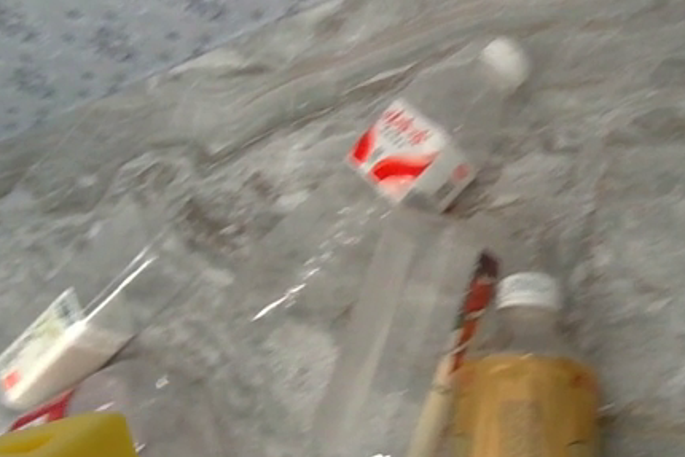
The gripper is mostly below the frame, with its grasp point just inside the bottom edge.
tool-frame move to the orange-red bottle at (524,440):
Right: 4 cm, down: 13 cm and forward: 12 cm.
